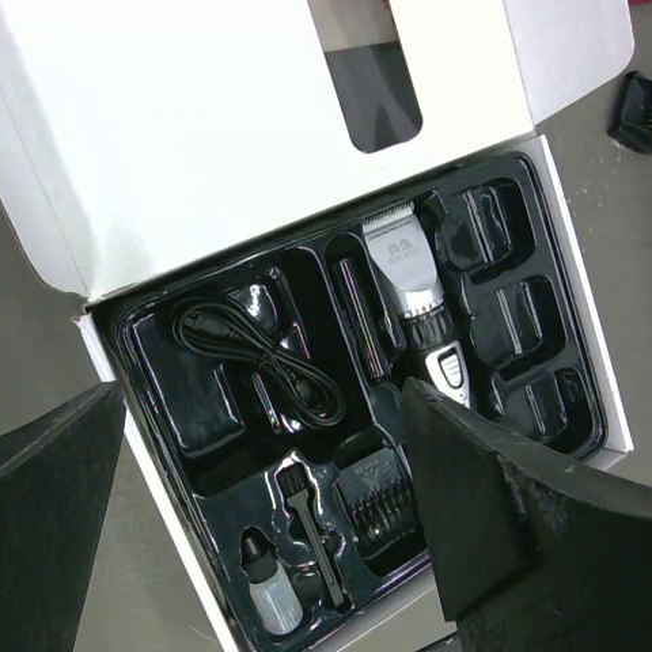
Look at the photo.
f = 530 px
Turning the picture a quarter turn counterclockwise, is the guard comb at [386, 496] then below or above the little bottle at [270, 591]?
above

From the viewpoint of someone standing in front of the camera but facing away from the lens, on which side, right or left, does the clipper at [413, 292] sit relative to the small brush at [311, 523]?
right

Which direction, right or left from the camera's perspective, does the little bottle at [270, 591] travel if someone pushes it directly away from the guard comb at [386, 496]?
left

